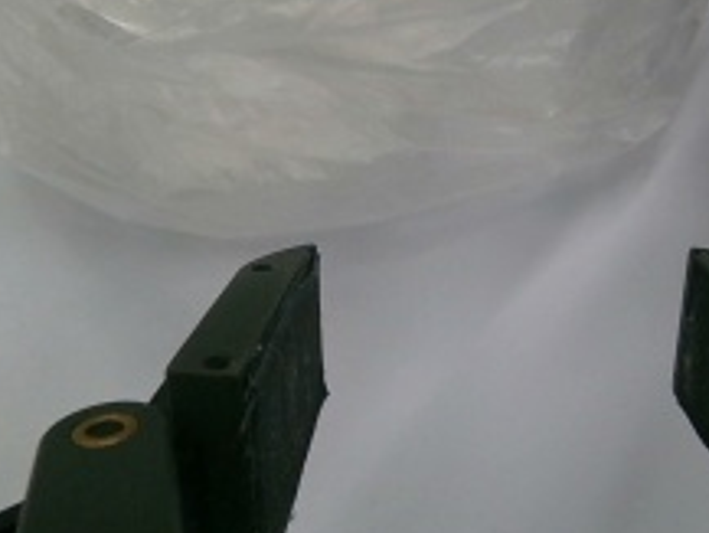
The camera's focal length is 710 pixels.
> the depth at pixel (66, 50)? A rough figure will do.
17 centimetres.
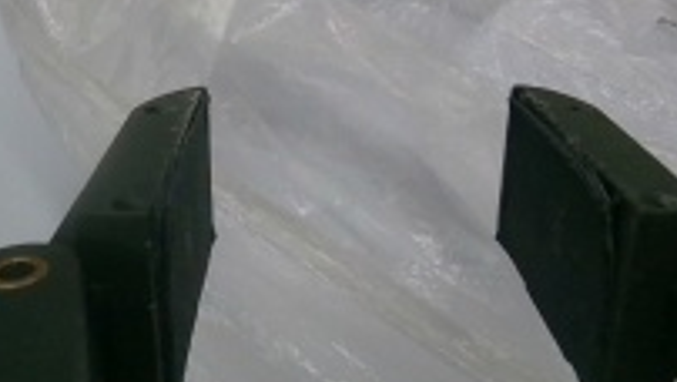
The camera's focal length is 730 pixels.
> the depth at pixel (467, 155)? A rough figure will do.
18 centimetres.
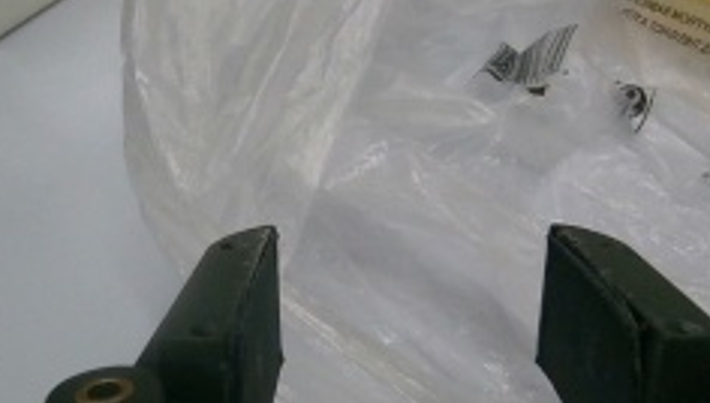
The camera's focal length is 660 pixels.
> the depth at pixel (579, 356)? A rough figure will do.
9 centimetres.
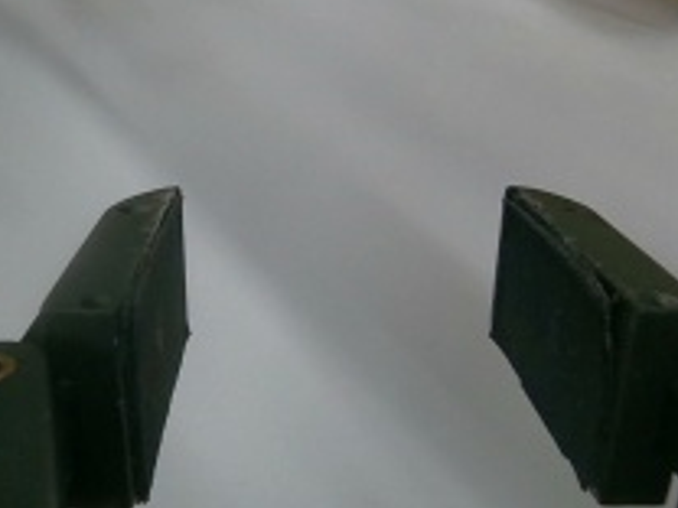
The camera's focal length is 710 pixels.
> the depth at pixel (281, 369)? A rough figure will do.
18 centimetres.
